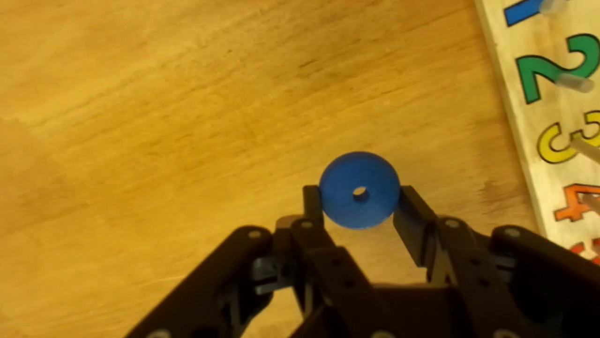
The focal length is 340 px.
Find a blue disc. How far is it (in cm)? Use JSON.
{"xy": [357, 207], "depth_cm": 16.1}
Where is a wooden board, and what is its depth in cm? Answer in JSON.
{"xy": [544, 46], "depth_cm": 19.1}
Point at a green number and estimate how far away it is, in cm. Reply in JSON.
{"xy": [534, 65], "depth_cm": 19.6}
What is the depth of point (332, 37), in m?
0.203
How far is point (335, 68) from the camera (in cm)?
21.0
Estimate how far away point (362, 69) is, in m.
0.209
